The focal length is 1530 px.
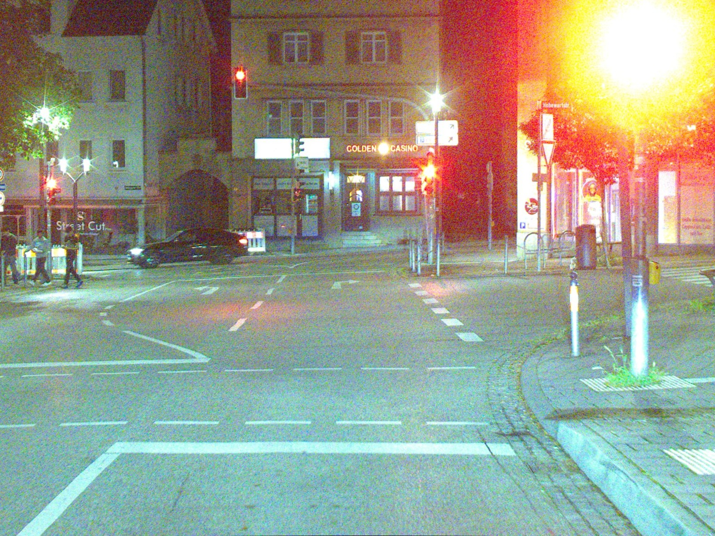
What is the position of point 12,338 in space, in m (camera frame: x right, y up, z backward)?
(-4.93, -1.01, -21.87)

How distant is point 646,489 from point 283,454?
117 inches

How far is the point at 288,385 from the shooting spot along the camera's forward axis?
14539 mm

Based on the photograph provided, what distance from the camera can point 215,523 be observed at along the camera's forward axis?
313 inches

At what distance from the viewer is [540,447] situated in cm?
1089

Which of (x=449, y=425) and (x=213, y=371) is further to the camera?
(x=213, y=371)

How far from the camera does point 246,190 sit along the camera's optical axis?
69614 mm

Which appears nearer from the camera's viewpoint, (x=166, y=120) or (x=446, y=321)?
(x=446, y=321)

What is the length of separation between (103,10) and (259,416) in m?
59.0

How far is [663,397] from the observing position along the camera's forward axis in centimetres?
1312

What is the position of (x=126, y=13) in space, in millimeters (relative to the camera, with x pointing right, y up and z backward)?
(-10337, 11331, -68442)

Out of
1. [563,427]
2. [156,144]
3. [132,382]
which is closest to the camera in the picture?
[563,427]

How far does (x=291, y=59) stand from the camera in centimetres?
6900

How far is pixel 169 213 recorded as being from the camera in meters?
69.9

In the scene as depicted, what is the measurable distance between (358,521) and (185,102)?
64.8 meters

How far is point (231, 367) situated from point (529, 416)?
16.0 feet

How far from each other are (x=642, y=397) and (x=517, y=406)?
1.07 meters

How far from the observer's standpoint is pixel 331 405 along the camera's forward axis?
43.0ft

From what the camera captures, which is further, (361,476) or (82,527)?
(361,476)

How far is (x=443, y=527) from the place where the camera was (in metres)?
7.96

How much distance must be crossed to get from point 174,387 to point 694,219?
108 feet

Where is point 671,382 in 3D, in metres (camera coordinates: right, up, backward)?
(2.84, -1.02, -13.85)

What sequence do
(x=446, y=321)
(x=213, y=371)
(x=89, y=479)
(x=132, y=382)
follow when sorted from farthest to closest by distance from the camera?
(x=446, y=321)
(x=213, y=371)
(x=132, y=382)
(x=89, y=479)
